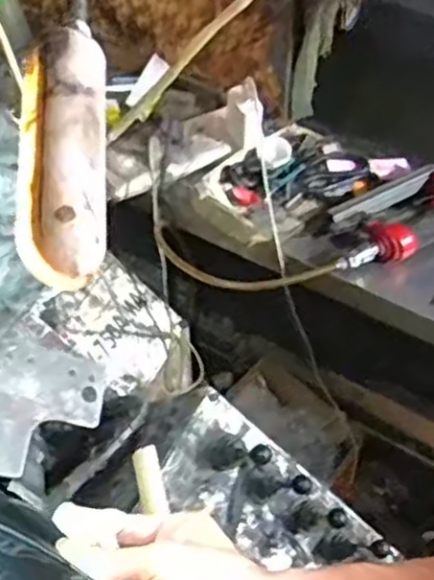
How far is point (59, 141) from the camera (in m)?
0.198
